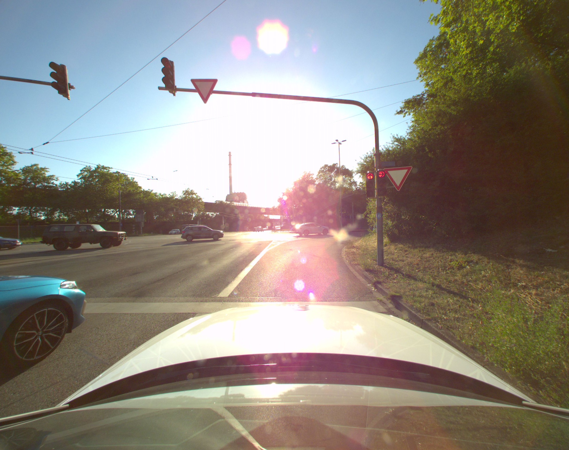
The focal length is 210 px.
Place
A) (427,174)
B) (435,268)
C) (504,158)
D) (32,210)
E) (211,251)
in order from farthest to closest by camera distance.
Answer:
(32,210)
(211,251)
(427,174)
(504,158)
(435,268)

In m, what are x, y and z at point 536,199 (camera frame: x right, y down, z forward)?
(6.51, -0.63, 5.59)

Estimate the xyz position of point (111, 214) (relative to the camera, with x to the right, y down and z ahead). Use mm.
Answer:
(-47664, -2383, 57342)

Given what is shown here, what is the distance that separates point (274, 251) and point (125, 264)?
6.84 meters

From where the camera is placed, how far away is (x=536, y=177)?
5878mm

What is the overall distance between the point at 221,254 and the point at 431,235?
32.5 feet

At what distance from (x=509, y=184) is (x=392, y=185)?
349 cm

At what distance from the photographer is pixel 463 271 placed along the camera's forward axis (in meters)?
5.06

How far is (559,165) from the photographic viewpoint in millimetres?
5617

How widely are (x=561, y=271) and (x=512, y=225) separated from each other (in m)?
3.13

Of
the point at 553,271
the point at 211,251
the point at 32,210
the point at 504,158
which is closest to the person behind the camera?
the point at 553,271

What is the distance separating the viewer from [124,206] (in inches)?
2213

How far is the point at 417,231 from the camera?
32.8 ft

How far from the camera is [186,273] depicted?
6901mm

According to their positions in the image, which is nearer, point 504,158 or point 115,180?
point 504,158

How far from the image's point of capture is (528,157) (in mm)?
6096

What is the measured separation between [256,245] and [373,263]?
10052 mm

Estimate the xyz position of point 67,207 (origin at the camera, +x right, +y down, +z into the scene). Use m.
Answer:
(-53.99, -3.80, 52.06)

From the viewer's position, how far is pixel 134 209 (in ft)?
197

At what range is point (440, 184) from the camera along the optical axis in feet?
25.6

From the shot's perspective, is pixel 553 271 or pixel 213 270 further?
pixel 213 270

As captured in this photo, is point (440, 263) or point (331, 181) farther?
point (331, 181)

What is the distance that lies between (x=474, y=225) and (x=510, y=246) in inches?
57.4
